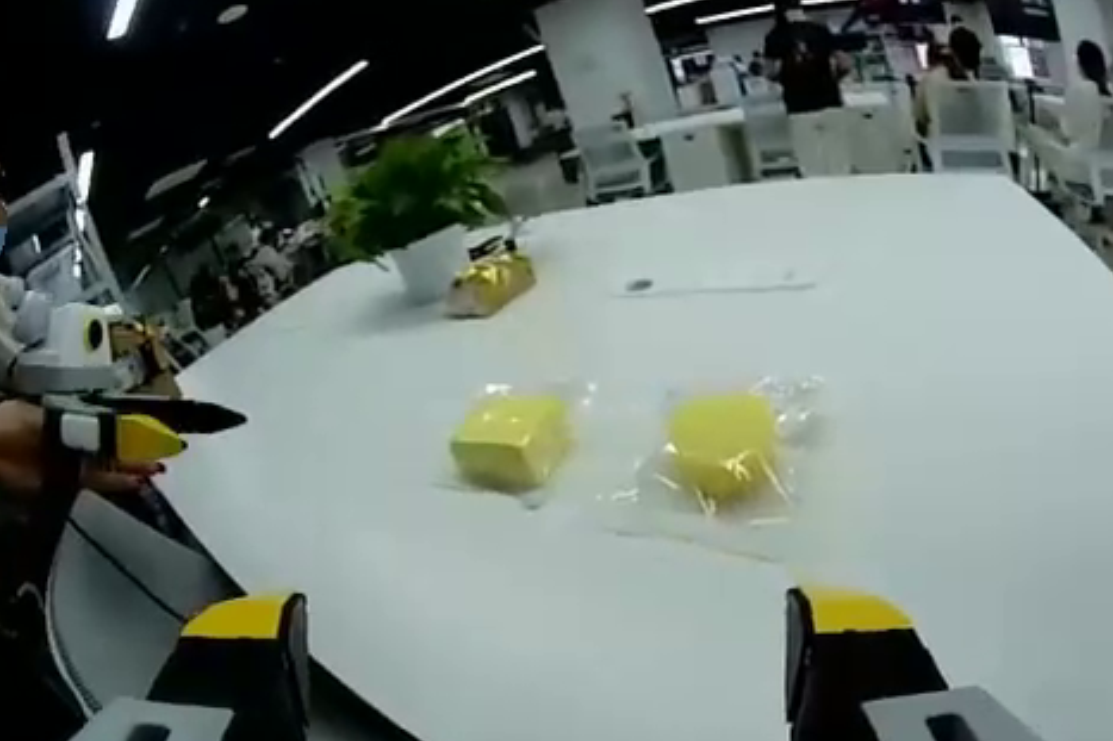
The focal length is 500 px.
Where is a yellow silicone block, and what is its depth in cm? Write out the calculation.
Position in the image: (511, 444)
Edge pixels: (451, 443), (570, 443)
Size in the image = 570 - 451 = 119 px
True size ≈ 10.2 cm
Distance = focal length × true size / size in the image = 500 × 10.2 / 119 = 42.9 cm
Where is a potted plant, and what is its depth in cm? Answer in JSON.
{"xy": [411, 208], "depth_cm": 86.2}
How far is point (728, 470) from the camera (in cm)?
31.1
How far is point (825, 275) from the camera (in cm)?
54.8
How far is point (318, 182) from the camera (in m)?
5.194
